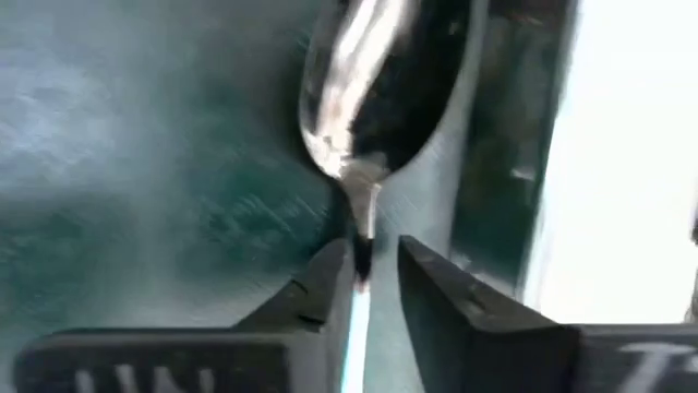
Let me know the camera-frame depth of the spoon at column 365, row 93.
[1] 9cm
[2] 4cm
[1] 9cm

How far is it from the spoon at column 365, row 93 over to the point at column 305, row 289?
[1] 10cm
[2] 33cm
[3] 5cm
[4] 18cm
[3] 5cm

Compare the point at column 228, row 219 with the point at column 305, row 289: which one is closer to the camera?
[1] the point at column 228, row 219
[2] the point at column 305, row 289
[2] the point at column 305, row 289

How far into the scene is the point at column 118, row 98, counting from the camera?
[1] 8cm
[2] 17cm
[1] 8cm

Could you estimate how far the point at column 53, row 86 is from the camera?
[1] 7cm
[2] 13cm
[1] 7cm

